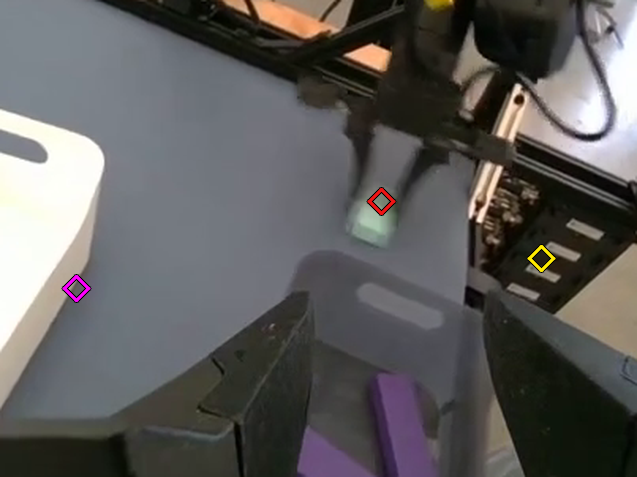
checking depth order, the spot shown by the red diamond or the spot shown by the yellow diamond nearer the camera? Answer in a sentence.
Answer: Looking at the spot shown by the red diamond and the spot shown by the yellow diamond, the camera sits closer to the spot shown by the red diamond.
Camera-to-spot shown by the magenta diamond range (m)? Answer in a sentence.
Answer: By my estimate, the spot shown by the magenta diamond is 0.332 m from the camera.
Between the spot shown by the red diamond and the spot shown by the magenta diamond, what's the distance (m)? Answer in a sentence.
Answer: From the spot shown by the red diamond to the spot shown by the magenta diamond it is 0.240 m.
